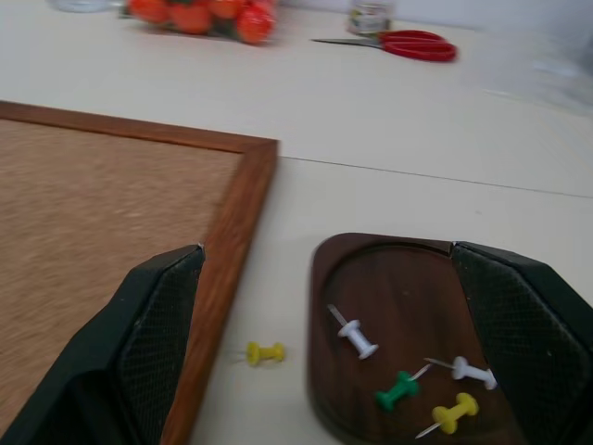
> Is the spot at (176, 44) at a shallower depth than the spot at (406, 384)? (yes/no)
No
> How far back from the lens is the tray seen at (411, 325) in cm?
Roughly 14.4 cm
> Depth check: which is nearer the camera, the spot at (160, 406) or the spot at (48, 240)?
The spot at (160, 406)
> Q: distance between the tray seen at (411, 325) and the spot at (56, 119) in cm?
Roughly 24.1 cm
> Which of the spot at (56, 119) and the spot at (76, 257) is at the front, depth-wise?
The spot at (76, 257)
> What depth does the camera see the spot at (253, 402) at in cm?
Roughly 12.5 cm
